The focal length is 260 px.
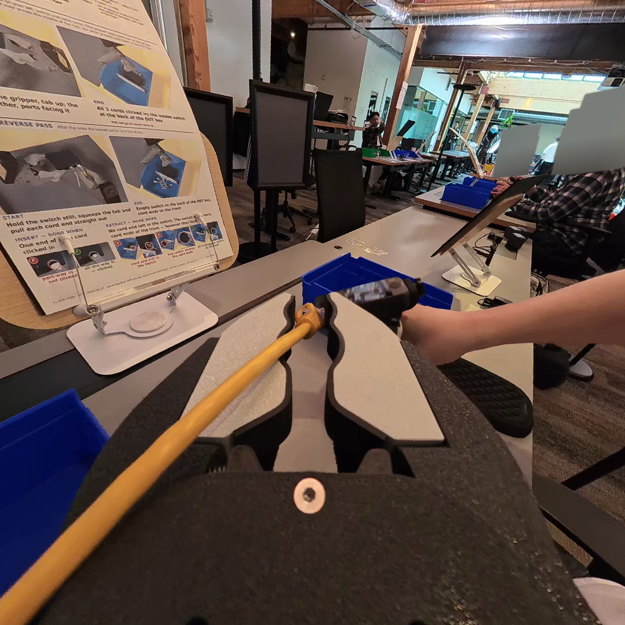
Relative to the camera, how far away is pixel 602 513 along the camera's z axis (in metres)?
0.460

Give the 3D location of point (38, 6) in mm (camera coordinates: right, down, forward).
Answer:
(-314, -351, 301)

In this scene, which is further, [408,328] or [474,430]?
[408,328]

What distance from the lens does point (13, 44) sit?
282 mm

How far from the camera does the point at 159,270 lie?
40.3 cm

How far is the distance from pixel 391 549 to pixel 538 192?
101.19 inches

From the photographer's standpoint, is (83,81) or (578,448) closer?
(83,81)

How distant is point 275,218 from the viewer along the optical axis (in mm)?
1133

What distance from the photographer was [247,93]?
4.915 metres

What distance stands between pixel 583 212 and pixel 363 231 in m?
1.527

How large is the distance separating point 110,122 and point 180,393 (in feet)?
1.461

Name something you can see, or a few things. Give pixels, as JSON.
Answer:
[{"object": "stiff yellow cord", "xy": [210, 408]}]

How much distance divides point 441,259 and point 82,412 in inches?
48.14

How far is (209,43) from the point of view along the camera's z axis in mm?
4071

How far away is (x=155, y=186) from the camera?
0.391m

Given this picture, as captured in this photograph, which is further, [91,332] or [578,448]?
[578,448]

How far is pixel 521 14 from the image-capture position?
4.000 meters

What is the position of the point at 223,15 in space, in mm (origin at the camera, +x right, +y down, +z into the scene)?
(-1392, -4622, 4085)
